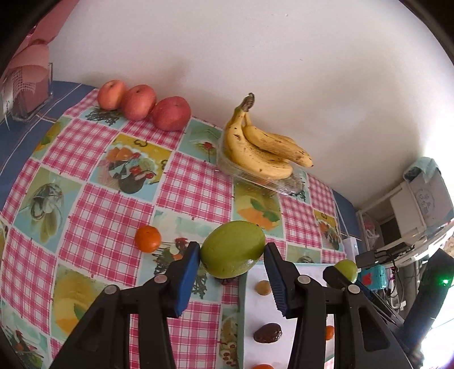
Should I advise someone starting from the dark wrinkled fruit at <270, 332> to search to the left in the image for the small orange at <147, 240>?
yes
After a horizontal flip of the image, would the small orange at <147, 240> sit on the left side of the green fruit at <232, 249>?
no
